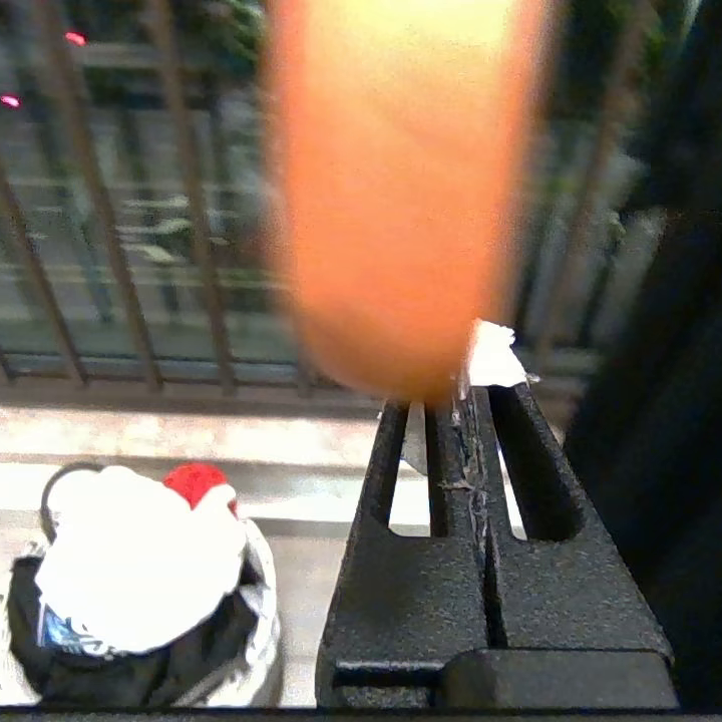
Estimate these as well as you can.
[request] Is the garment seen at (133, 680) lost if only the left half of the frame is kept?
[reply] No.
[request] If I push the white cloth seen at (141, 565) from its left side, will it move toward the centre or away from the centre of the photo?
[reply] Toward the centre.
